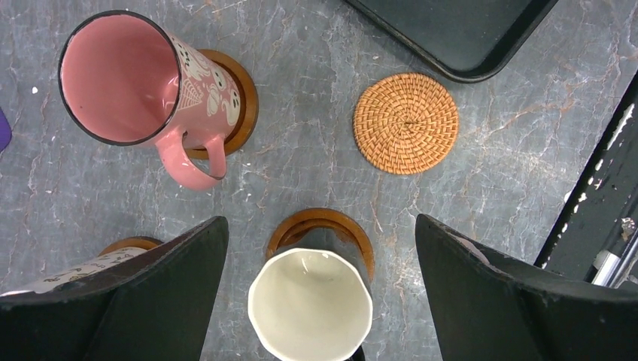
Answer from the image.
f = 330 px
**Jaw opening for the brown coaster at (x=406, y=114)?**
3.8 inches

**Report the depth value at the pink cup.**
11.8 inches

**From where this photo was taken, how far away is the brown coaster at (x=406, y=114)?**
12.2 inches

